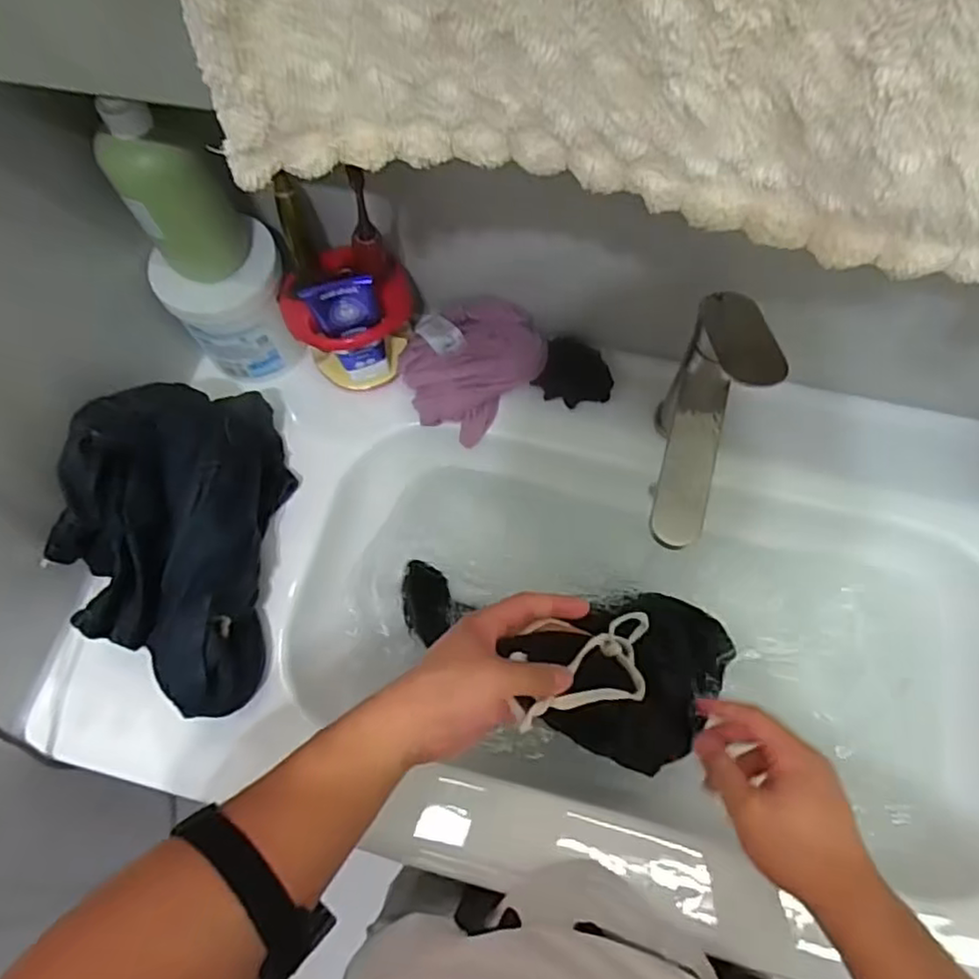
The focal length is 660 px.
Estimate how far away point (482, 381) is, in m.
0.609
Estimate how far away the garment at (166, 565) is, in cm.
54.7
